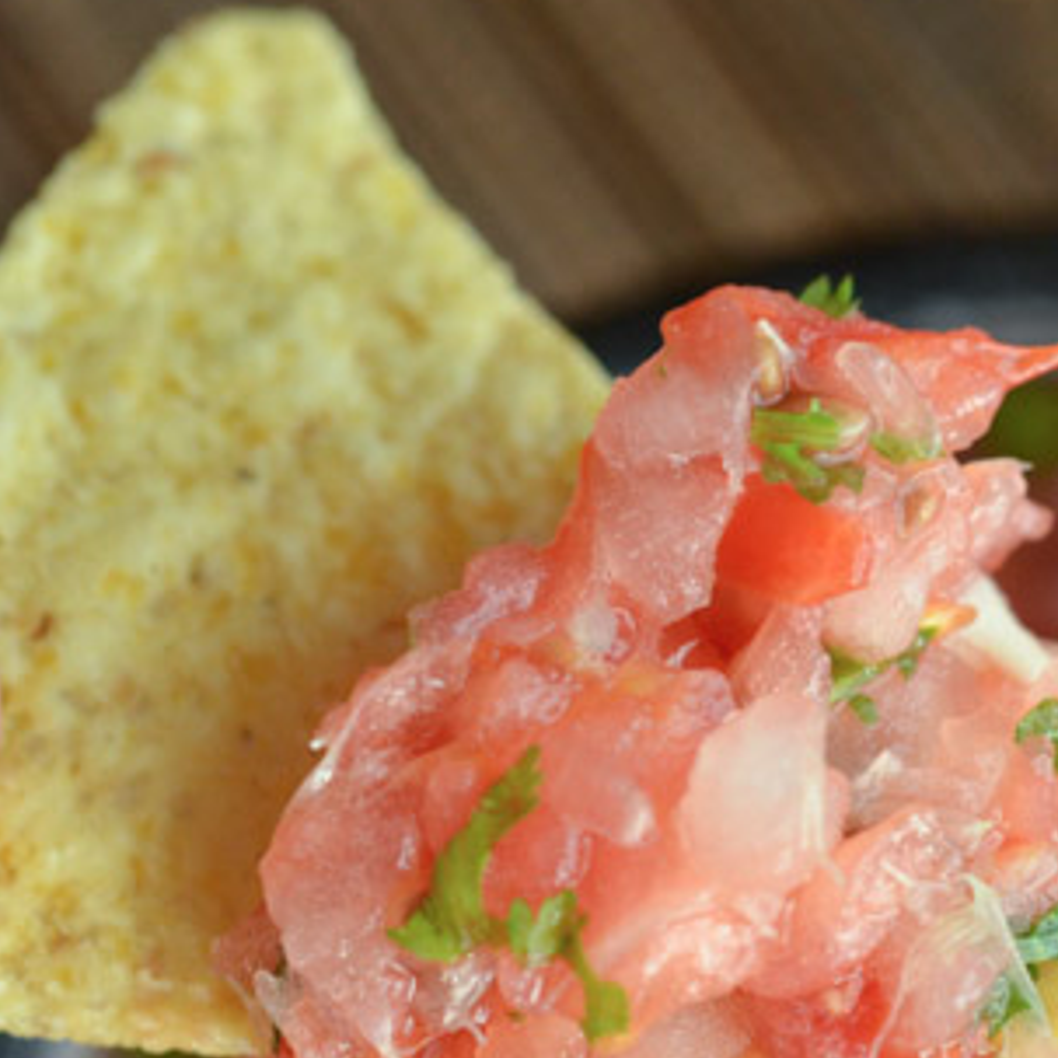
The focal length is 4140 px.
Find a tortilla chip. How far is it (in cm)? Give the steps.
Position in the image: (193, 518)
Edge pixels: (19, 1028), (347, 50)
Span in pixels = √((347 − 19)² + (1028 − 50)²) = 1032 px
True span ≈ 5.6 cm
Depth = focal length × true span ÷ span in pixels = 4140 × 5.6 ÷ 1032 = 22.5 cm
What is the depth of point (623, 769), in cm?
19.9
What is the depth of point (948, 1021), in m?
0.203
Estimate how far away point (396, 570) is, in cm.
22.3
